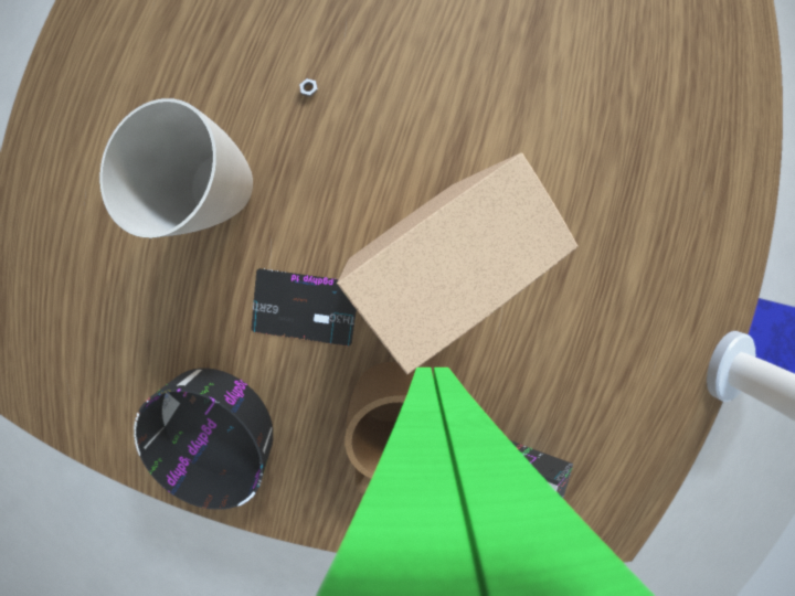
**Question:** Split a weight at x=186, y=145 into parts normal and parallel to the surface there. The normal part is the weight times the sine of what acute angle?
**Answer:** Around 8°

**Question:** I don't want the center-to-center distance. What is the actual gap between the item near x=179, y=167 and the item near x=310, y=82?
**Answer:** Around 2.7 inches

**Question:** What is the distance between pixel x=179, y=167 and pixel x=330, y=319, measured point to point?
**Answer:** Around 6.9 inches

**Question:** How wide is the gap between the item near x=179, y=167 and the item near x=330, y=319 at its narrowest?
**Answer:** Around 1.9 inches

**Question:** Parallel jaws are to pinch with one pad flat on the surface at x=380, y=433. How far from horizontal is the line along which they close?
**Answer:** Around 6°

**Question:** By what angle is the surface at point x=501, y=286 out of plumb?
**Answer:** Around 90°

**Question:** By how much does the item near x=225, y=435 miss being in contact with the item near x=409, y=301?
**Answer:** Around 5.3 inches

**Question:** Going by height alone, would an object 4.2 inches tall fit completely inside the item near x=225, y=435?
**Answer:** No

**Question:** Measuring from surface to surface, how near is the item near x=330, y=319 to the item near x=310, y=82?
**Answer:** Around 5.7 inches

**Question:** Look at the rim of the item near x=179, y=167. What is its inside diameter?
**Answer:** Around 3.0 inches

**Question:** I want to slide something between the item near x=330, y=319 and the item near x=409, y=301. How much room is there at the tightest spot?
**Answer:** Around 0.2 inches

